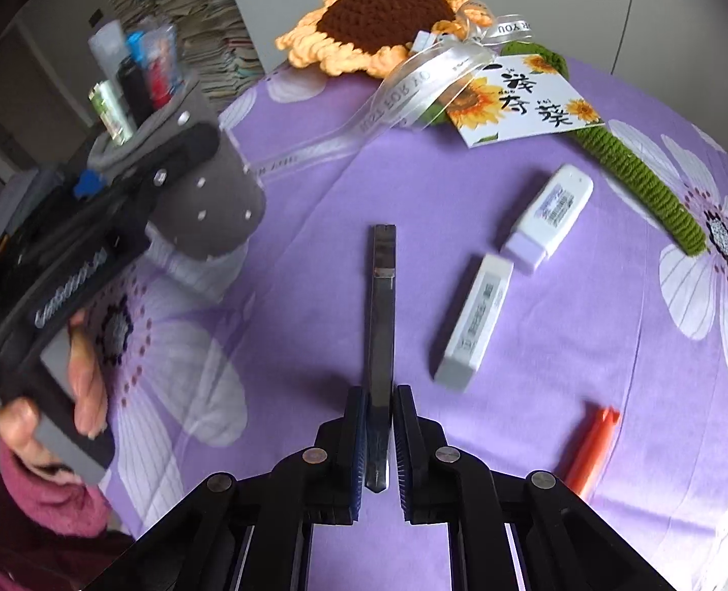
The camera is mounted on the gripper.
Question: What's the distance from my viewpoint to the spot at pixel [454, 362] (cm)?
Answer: Approximately 12.3 centimeters.

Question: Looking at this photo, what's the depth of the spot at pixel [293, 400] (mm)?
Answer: I'd say 136 millimeters.

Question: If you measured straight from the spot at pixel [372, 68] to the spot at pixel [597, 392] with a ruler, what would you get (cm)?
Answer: 27.1 centimeters or so.

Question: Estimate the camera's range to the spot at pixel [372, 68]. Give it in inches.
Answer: Around 8.2 inches.

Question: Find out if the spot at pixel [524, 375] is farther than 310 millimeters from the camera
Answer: no

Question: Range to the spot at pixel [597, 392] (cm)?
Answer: It's about 11.2 centimeters away.

